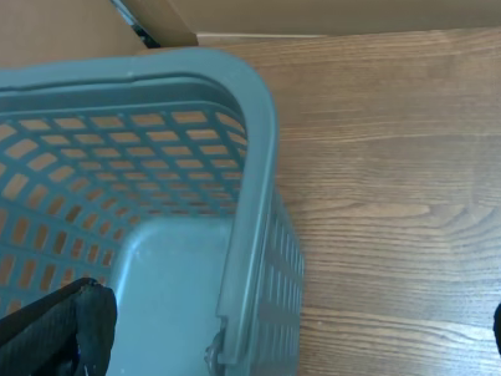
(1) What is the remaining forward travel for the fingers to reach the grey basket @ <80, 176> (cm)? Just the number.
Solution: 27.4
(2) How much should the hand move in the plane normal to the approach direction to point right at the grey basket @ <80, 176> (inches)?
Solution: left 8.5; down 4.5
